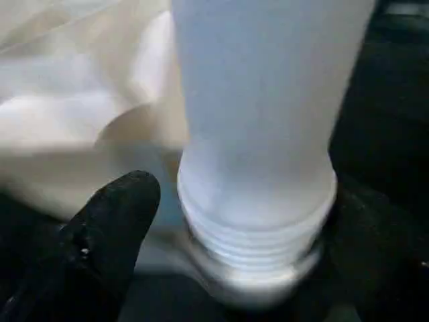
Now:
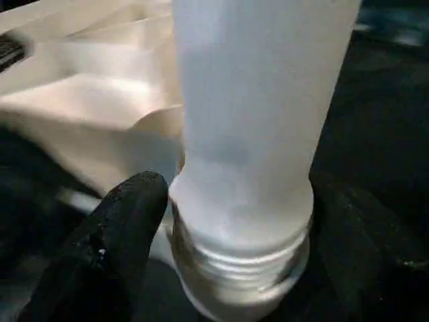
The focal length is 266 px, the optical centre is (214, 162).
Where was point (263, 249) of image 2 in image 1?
moved
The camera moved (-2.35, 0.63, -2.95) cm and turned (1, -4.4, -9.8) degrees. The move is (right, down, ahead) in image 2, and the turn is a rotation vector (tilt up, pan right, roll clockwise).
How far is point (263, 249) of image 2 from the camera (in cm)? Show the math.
Match in image 1: it moved, so can't triangulate
Depth by eye ≈ 7.7 cm
